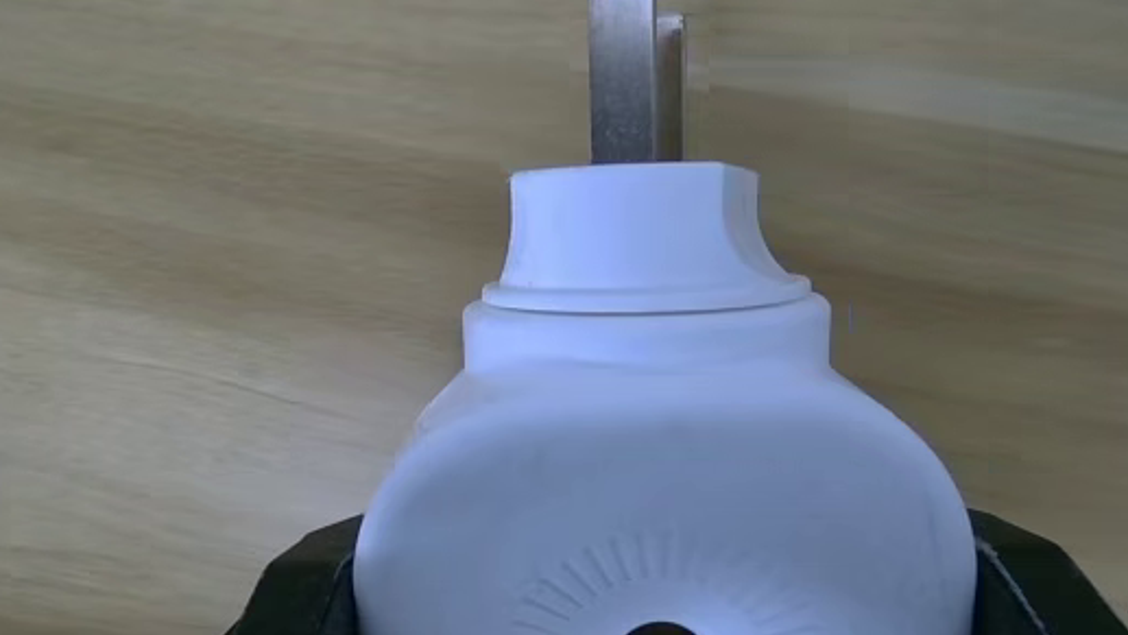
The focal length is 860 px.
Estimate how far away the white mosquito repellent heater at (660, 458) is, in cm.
7.6
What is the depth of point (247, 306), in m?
0.118
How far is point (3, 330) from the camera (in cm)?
12.1
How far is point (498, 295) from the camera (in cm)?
8.2
